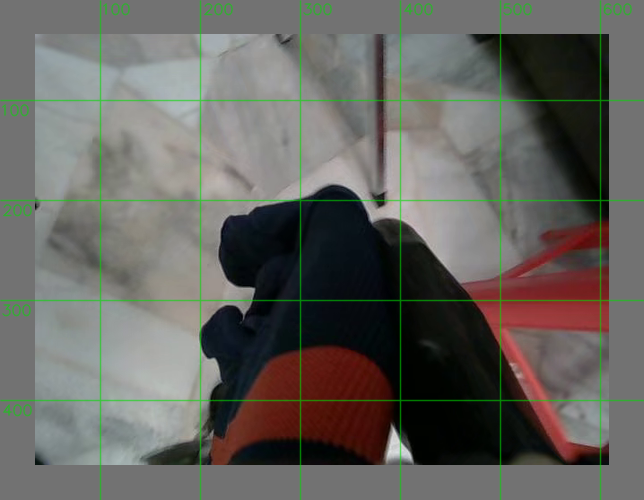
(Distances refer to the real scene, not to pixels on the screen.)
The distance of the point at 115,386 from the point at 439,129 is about 82.1 cm.
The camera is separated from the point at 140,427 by 59.0 cm.
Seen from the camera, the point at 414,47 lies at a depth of 85.6 cm.
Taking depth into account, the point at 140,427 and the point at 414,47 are 96.6 cm apart.
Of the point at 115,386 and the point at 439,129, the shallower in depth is the point at 115,386.
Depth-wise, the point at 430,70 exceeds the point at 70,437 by 27.8 cm.
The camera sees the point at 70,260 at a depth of 62.3 cm.
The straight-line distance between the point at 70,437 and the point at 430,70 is 101.1 cm.
